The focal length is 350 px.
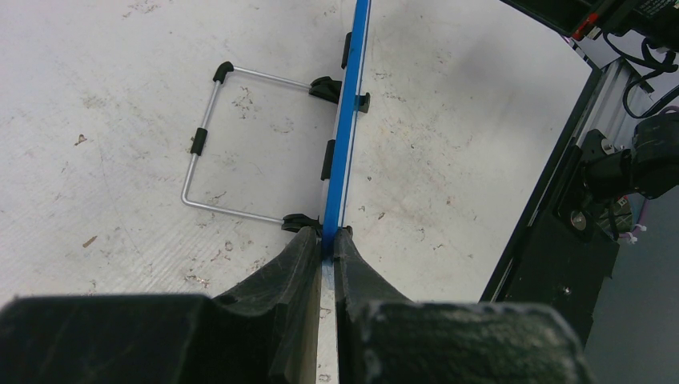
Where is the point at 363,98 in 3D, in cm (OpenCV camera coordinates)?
(3.1, -11.7, 41.3)

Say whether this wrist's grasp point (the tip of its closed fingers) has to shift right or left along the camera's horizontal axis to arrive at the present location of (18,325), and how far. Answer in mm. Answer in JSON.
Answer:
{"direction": "left", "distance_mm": 26}

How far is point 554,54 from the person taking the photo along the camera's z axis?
577 mm

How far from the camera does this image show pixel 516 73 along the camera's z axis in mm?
528

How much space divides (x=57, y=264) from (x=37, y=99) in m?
0.149

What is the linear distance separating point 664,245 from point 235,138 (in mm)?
666

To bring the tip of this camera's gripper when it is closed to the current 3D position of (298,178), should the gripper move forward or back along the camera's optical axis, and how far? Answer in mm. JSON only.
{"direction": "forward", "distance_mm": 217}

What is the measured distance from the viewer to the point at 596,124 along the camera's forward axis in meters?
0.544

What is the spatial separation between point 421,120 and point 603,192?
11.15 inches

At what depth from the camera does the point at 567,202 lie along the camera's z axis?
485 mm

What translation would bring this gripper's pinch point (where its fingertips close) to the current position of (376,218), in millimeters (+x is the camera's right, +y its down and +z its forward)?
(48, 7, 234)

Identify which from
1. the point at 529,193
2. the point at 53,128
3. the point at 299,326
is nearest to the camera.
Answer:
the point at 299,326

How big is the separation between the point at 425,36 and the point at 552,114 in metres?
0.235

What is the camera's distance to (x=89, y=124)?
31.3 cm

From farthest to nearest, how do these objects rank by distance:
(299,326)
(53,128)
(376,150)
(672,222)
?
(672,222) → (376,150) → (53,128) → (299,326)

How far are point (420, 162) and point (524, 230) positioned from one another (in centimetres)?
17.4

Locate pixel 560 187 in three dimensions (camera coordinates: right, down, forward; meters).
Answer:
(0.317, -0.013, 0.487)

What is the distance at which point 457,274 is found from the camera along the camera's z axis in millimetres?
401

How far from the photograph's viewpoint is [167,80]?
1.139ft

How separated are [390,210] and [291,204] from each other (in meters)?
0.113

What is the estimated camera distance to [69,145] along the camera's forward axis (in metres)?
0.303

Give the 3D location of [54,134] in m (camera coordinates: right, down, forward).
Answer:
(-0.250, -0.054, 0.301)

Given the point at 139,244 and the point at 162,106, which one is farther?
the point at 162,106

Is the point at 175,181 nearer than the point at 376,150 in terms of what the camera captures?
Yes

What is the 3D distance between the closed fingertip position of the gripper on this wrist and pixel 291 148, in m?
0.238

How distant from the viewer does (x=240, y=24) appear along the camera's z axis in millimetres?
391

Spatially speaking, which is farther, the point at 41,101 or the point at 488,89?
the point at 488,89
